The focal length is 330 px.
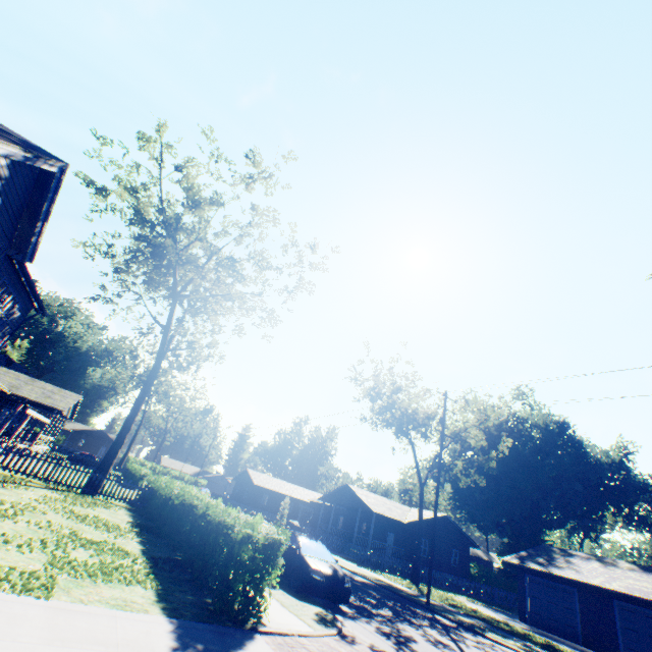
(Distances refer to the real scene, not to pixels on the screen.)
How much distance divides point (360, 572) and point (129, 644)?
840 inches

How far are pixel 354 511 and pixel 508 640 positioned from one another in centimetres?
3153

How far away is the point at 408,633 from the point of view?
412 inches

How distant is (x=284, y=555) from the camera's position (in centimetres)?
1219

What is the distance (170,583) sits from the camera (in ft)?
26.7

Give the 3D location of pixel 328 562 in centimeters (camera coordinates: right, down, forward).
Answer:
(9, 855, 1177)

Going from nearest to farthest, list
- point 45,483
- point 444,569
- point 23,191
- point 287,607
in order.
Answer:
point 287,607
point 23,191
point 45,483
point 444,569

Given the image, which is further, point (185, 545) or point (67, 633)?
point (185, 545)

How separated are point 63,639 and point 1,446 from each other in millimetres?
18675

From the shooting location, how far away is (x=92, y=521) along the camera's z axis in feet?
39.2

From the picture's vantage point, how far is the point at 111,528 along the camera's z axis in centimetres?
1181

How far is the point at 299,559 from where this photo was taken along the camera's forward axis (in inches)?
451

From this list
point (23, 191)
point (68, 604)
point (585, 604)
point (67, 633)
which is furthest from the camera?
point (585, 604)

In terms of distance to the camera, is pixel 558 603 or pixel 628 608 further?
pixel 558 603

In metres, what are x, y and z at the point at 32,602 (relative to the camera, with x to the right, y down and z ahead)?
(-4.62, 4.35, 5.13)

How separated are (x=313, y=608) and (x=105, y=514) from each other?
10.5 meters

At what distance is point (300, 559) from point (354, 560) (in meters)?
23.1

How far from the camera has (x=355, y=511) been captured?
4328cm

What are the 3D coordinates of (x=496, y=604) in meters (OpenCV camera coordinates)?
(16.48, 26.91, 31.48)

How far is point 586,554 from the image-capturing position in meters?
26.1

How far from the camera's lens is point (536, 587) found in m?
24.1

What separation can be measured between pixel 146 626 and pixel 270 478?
6061 cm

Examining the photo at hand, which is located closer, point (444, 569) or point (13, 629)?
point (13, 629)
